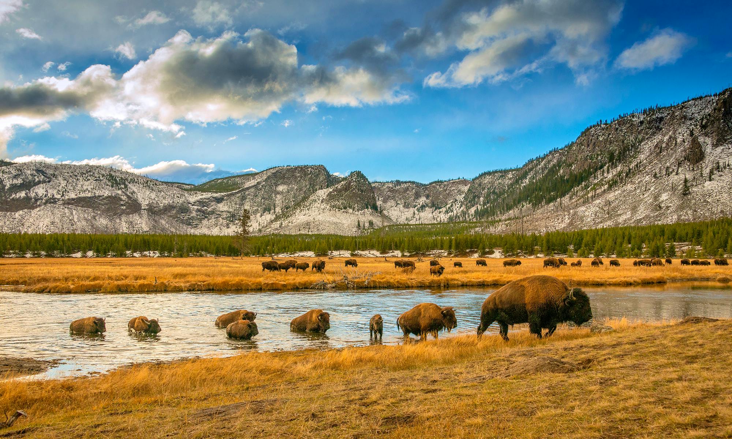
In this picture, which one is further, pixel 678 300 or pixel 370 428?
pixel 678 300

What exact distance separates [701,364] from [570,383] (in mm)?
2521

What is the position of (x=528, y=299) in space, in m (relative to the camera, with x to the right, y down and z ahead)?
(5.44, 2.67, 13.39)

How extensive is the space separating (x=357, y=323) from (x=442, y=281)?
73.4 feet

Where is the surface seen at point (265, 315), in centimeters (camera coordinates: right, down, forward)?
(-609, 580, 2419)

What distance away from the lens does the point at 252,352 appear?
47.6 feet

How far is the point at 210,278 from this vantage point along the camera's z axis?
41531mm

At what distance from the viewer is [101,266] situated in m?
56.2

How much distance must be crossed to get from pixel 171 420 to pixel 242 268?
50.9 meters

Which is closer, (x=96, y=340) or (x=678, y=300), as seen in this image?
(x=96, y=340)

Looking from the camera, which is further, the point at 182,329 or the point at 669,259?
the point at 669,259

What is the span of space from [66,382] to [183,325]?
1042 cm

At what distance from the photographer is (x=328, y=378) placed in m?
10.1

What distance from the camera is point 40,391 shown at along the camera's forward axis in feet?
30.3

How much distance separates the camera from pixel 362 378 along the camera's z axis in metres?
9.70

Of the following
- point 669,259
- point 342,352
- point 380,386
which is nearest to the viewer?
point 380,386

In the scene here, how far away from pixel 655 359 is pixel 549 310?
497 centimetres

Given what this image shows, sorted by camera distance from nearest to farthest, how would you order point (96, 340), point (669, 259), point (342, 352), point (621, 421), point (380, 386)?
1. point (621, 421)
2. point (380, 386)
3. point (342, 352)
4. point (96, 340)
5. point (669, 259)

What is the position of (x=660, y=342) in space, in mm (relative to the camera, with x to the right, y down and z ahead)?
(7235, 3022, 9836)

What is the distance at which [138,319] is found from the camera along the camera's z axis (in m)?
19.3

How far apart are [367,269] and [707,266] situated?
47219mm

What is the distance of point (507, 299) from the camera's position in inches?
544

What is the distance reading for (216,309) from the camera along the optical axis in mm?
26234
